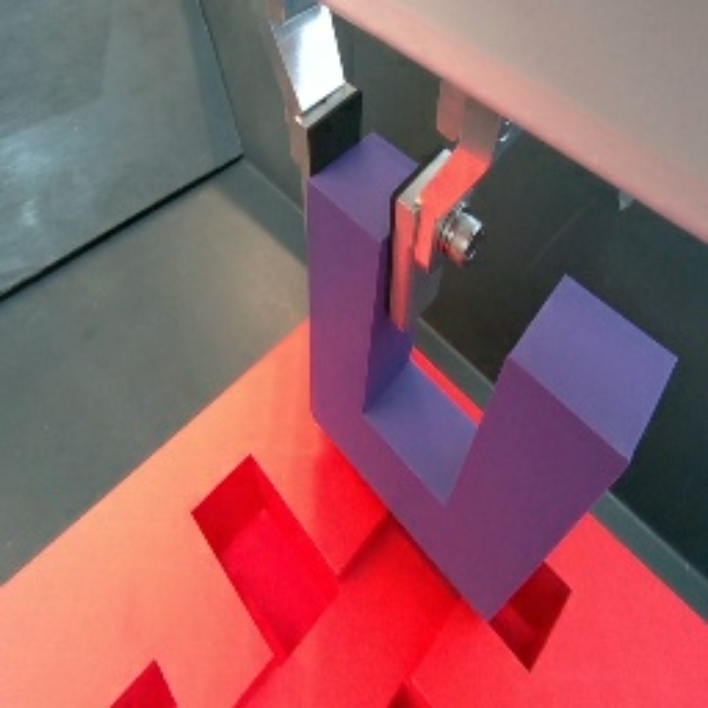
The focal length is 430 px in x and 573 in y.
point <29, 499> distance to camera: 254 mm
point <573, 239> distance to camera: 242 mm
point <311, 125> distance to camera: 125 mm
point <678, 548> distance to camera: 241 mm
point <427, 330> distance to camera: 322 mm
